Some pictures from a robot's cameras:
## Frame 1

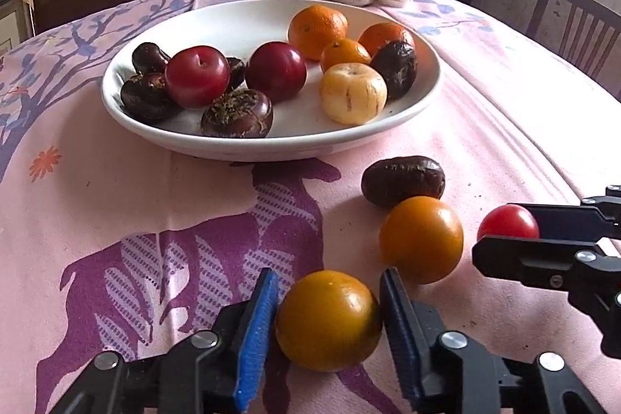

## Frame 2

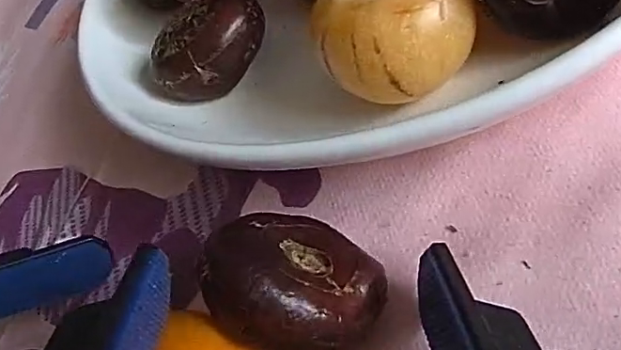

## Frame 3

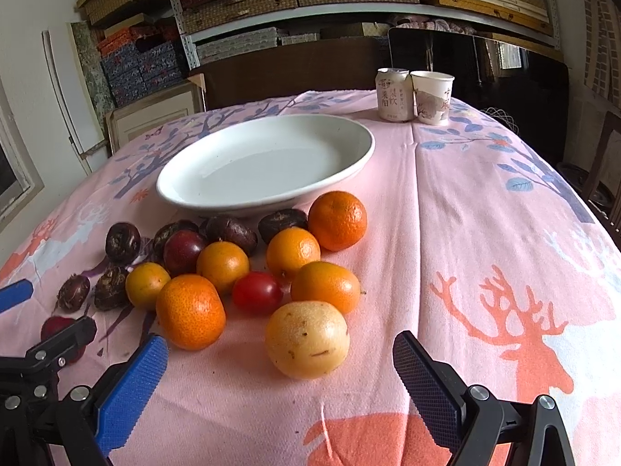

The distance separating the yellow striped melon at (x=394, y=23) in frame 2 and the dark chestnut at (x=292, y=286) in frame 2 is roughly 6.2 centimetres.
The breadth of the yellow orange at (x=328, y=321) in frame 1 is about 3.6 centimetres.
